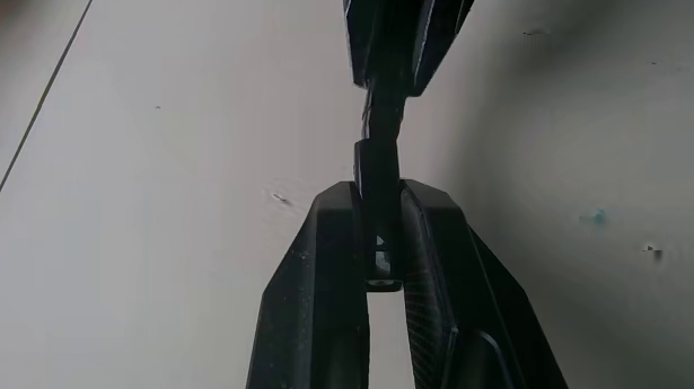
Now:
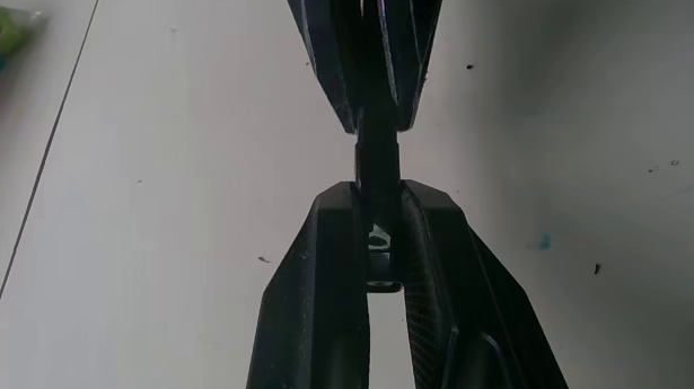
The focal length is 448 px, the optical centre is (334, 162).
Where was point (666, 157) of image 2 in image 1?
out of view
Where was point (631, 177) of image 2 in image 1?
out of view
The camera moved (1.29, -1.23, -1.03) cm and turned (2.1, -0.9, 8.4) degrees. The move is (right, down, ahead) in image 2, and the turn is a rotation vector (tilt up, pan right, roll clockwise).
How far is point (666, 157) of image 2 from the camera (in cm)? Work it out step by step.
Same point in image 1: out of view, so can't triangulate
Depth ≈ 10.6 cm
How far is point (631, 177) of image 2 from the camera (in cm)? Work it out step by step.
Same point in image 1: out of view, so can't triangulate
Depth ≈ 10.7 cm
